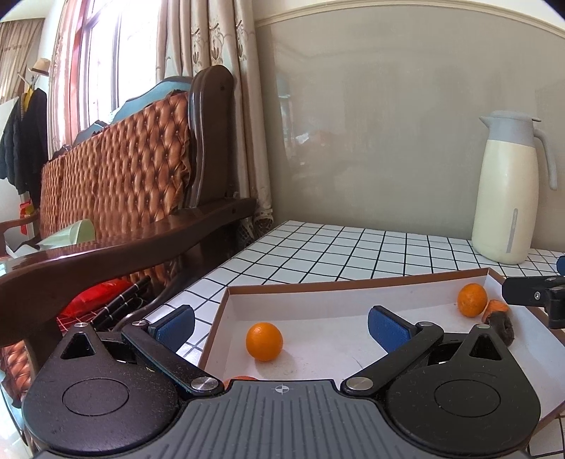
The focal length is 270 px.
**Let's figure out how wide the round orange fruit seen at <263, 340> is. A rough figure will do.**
0.03 m

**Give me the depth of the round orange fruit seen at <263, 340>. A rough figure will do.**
0.22 m

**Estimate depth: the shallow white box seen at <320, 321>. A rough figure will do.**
0.28 m

